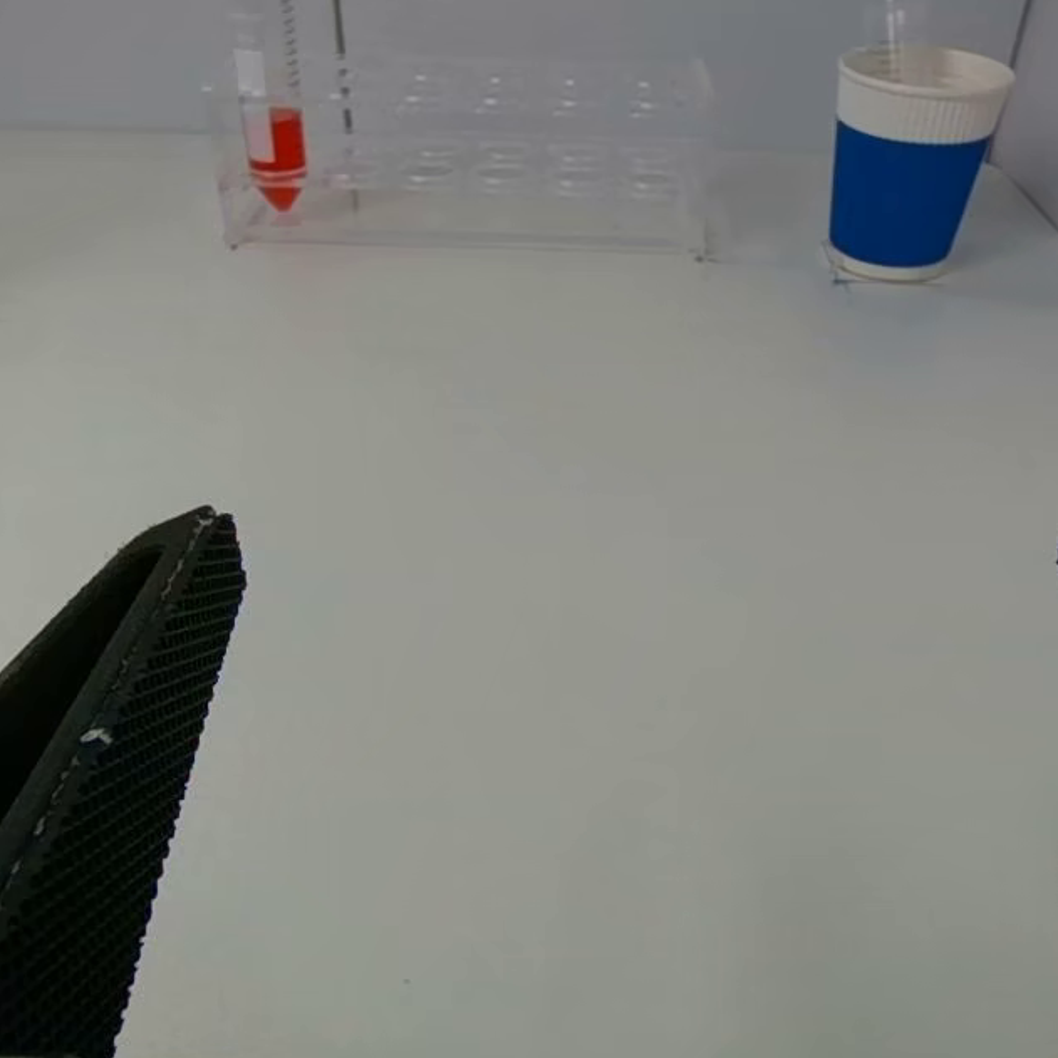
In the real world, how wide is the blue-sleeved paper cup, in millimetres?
63 mm.
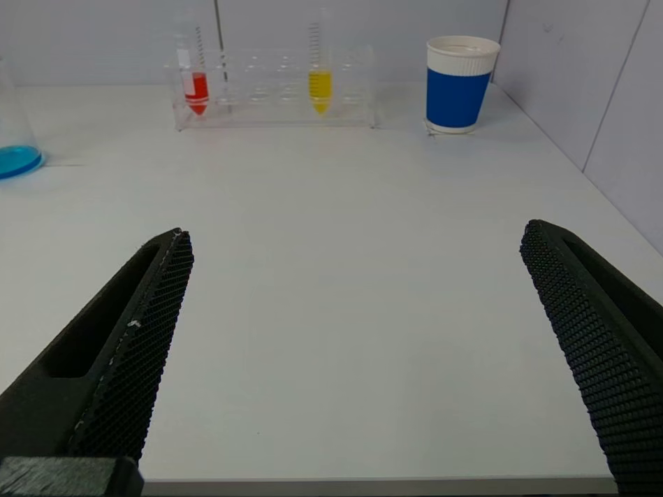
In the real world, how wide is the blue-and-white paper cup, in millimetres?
64 mm.
